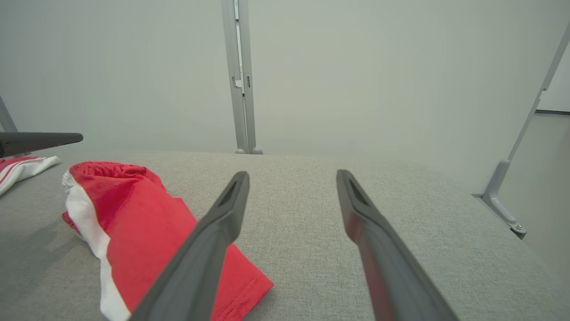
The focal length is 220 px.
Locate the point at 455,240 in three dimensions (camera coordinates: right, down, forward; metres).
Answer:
(0.225, 0.105, 0.288)

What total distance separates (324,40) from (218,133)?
0.488 metres

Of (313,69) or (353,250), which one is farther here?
(313,69)

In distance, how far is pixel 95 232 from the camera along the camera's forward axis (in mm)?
249

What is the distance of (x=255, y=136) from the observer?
841 mm

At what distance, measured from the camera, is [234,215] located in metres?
0.085

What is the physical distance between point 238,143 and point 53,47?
2.421 ft

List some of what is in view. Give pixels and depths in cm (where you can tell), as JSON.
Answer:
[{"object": "striped cloth", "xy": [22, 167]}, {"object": "garment", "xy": [133, 209], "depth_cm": 26.0}]

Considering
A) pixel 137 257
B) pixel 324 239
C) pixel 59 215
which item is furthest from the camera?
pixel 59 215

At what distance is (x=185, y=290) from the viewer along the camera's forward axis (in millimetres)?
56

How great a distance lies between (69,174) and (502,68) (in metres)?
1.074

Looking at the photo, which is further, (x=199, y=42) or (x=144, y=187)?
(x=199, y=42)

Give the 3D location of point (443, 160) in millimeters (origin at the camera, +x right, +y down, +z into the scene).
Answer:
(591, -2, 819)

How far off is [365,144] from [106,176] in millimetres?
758

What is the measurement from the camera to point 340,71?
2.334 ft

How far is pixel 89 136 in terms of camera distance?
0.879 metres

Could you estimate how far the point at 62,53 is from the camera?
73.8cm

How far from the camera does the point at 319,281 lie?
0.767ft
